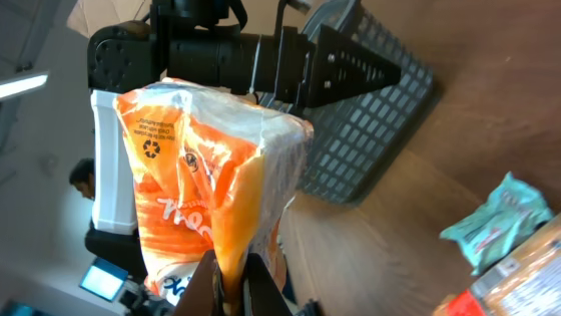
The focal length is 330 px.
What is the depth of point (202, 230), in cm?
9.3
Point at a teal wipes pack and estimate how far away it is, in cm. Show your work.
Location: (506, 220)
Opposite edges: (462, 252), (536, 190)
Size in the image = √((536 - 462)² + (252 - 190)²) = 97 px
Physical size ≈ 11.6 cm
Depth = focal length × physical size / size in the image = 330 × 11.6 / 97 = 39.5 cm
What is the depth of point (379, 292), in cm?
55.2
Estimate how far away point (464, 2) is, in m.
0.738
